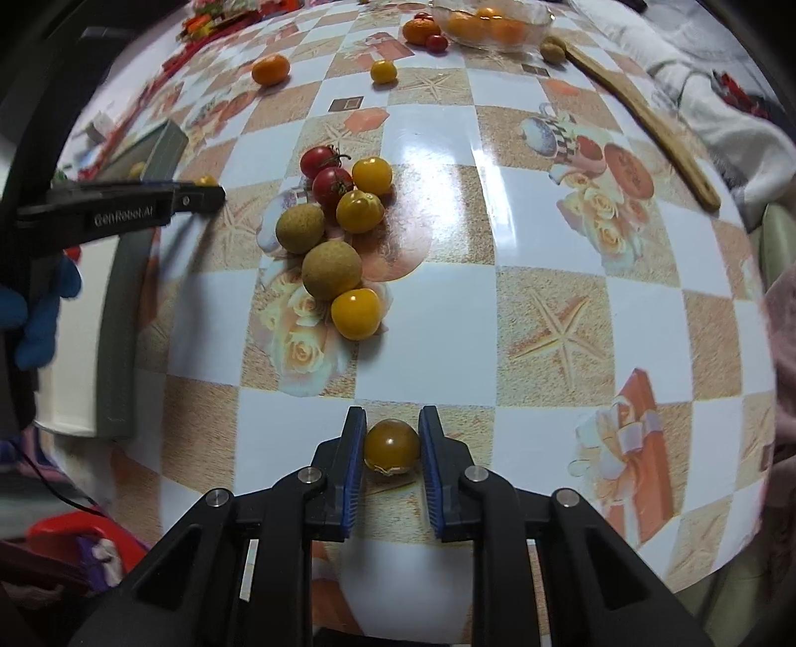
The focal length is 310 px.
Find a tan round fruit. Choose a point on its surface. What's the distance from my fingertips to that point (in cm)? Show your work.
Where the fingertips would meet: pixel (392, 423), depth ≈ 12.9 cm
Tan round fruit: pixel (333, 266), depth ≈ 12.8 cm
Ahead = object depth − fingertip depth = 12.8 − 12.9 = -0.1 cm
Right of the fingertips ≈ -2.6 cm
Down from the fingertips ≈ -6.8 cm
Straight-line distance = √(ahead² + right² + down²) = √((-0.1)² + (-2.6)² + (-6.8)²) = 7.3 cm
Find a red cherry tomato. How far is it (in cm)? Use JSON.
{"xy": [333, 182], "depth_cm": 14.1}
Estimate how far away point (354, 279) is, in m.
0.132
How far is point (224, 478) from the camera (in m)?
0.137
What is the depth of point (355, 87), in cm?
18.7
